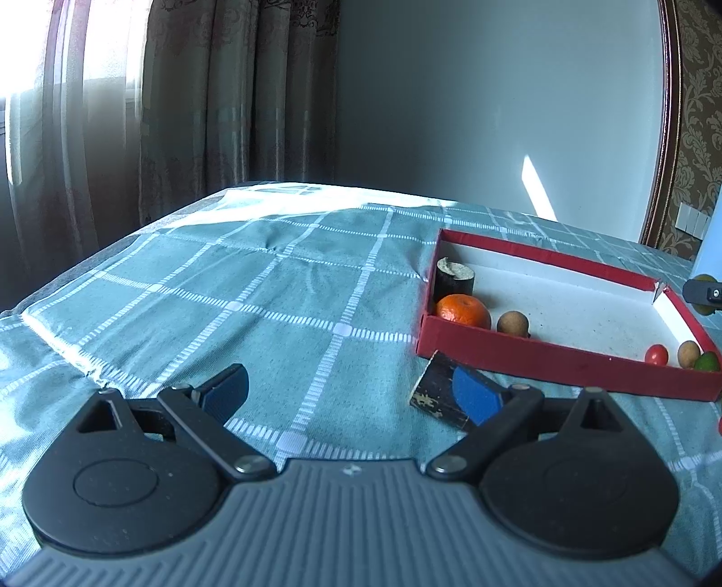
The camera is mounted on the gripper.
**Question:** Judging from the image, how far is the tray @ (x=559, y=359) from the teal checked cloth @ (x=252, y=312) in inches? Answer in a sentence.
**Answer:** The direct distance between the tray @ (x=559, y=359) and the teal checked cloth @ (x=252, y=312) works out to 8.9 inches.

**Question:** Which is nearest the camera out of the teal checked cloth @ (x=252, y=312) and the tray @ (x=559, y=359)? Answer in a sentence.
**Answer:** Of the teal checked cloth @ (x=252, y=312) and the tray @ (x=559, y=359), the lower depth value goes to the tray.

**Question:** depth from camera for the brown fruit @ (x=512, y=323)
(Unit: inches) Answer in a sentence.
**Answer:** Measured from the camera, the brown fruit @ (x=512, y=323) is 8.8 inches away.

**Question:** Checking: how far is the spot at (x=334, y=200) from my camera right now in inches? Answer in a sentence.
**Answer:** From the lens, the spot at (x=334, y=200) is about 22.3 inches away.

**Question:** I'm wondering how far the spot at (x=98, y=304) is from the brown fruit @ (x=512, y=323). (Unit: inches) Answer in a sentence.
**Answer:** distance from the brown fruit @ (x=512, y=323) to the spot at (x=98, y=304) is roughly 13.6 inches

